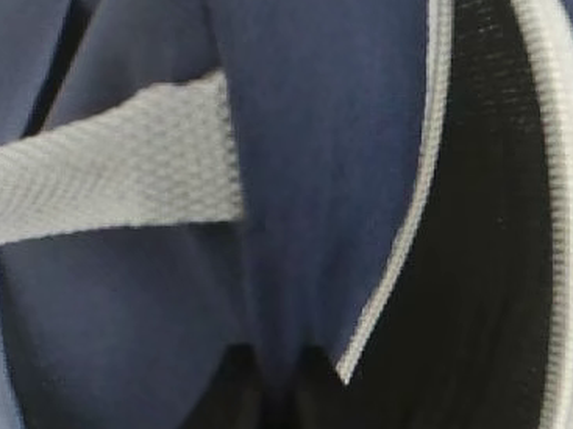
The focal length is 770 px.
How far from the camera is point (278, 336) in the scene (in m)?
0.112

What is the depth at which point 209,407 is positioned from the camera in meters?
0.094

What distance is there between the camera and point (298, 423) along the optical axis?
0.306ft

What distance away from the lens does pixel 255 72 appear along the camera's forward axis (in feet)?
0.345

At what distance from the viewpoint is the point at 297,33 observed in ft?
0.348
